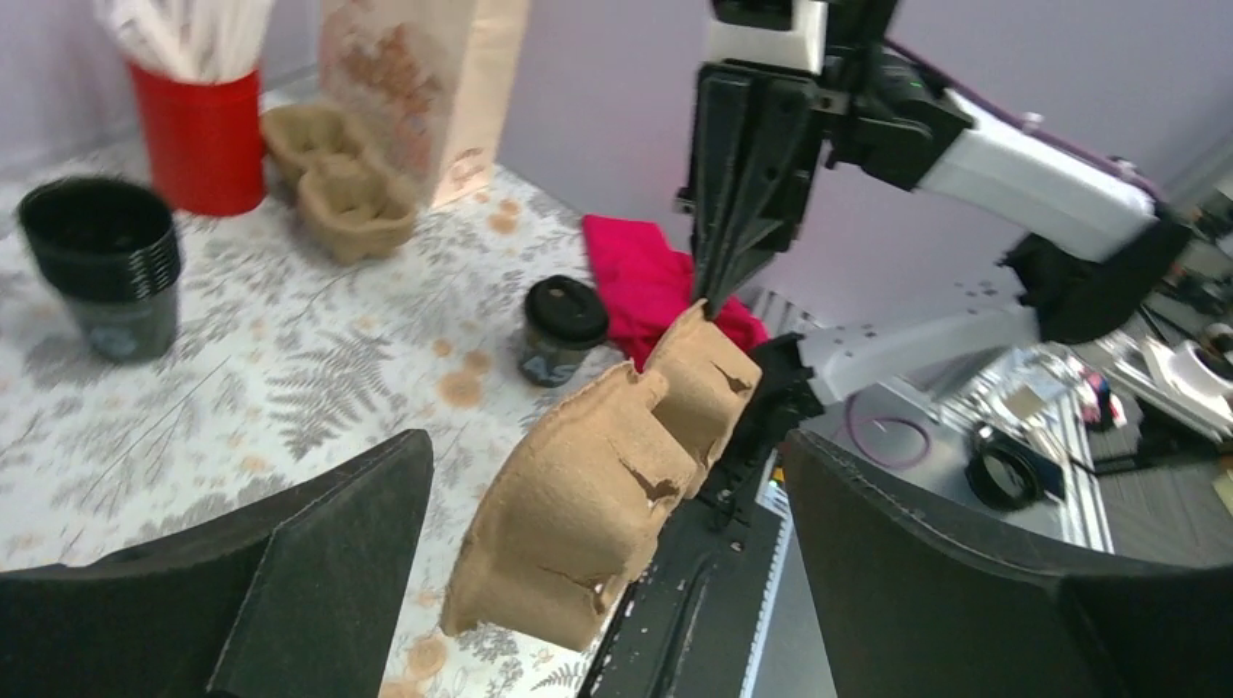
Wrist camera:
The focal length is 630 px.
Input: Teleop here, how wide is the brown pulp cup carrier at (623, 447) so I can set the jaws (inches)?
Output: Probably around 2.1 inches.
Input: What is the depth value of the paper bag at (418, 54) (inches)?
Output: Looks like 26.5 inches.
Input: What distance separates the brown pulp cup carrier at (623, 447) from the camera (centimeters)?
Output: I'd say 21.5 centimeters.
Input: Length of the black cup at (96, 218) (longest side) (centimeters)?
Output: Somewhere around 14.6 centimeters.
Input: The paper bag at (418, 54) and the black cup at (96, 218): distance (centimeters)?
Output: It's about 35.1 centimeters.
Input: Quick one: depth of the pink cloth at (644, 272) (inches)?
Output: Somewhere near 32.2 inches.
